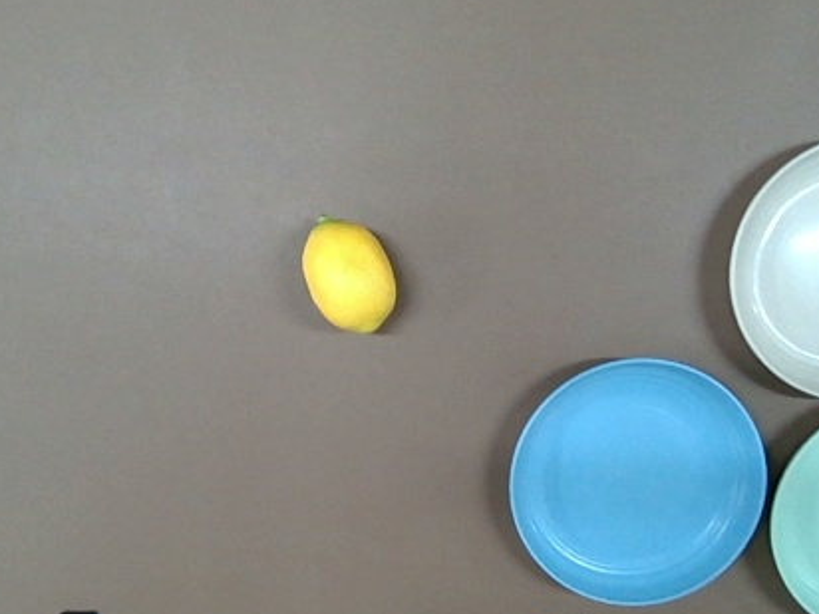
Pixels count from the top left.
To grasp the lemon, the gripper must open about 6.7 centimetres.
